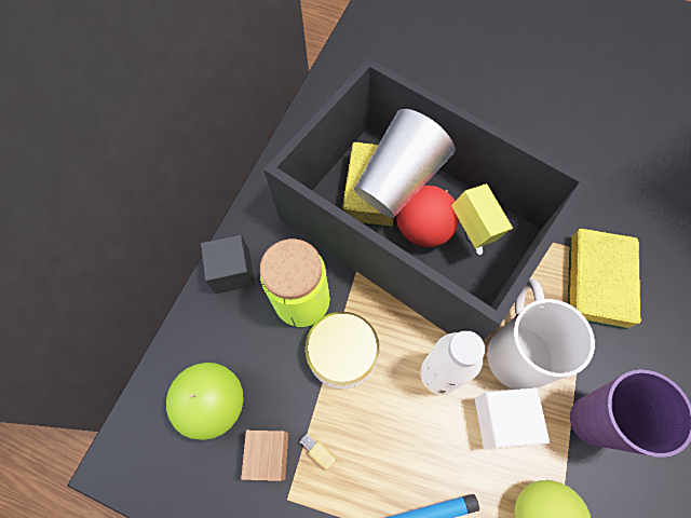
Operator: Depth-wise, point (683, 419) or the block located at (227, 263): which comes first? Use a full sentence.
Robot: Of point (683, 419) and the block located at (227, 263), nearest the camera position is point (683, 419).
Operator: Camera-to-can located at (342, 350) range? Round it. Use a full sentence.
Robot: In this image, the depth of the can located at (342, 350) is roughly 54 cm.
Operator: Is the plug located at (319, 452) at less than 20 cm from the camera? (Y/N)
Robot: N
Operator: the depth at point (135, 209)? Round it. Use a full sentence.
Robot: Measured from the camera, point (135, 209) is 82 cm away.
